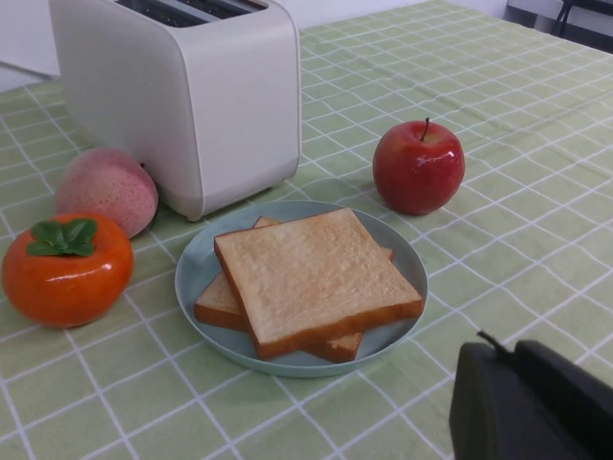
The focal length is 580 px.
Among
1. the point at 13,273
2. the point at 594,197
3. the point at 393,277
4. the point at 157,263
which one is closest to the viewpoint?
the point at 13,273

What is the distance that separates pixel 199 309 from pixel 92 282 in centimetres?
7.2

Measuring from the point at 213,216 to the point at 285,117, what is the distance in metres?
0.11

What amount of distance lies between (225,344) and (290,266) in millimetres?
71

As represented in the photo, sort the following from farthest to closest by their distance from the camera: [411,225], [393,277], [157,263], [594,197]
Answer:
1. [594,197]
2. [411,225]
3. [157,263]
4. [393,277]

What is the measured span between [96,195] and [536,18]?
1.13 metres

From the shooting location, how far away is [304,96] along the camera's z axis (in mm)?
747

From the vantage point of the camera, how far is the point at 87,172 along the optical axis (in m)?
0.43

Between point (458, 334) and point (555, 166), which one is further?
point (555, 166)

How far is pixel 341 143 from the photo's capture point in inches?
25.35

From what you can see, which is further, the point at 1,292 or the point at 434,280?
the point at 434,280

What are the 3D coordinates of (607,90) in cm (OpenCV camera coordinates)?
(41.0, -19.1, 81.5)

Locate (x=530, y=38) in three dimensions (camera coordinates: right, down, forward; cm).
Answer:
(37.6, -32.1, 99.7)

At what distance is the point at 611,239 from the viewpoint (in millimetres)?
518

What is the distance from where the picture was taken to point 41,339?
38.0cm

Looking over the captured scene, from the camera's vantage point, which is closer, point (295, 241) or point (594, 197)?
point (295, 241)

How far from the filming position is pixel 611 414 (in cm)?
9.1

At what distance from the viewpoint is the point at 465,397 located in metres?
0.11

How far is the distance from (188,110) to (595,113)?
0.56 metres

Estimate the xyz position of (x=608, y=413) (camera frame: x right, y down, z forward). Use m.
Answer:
(0.046, 0.028, 0.091)

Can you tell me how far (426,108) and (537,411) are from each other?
677mm

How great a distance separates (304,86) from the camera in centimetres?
77.4

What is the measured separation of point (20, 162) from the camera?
0.56m
